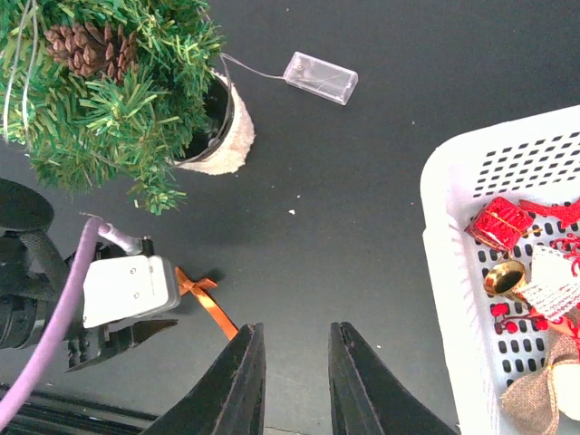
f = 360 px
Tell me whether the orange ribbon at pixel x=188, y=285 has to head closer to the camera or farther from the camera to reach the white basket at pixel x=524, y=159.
Closer

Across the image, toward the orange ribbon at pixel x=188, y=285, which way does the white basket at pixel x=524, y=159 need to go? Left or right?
Left

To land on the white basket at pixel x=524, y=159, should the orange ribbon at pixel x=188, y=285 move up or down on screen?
Up

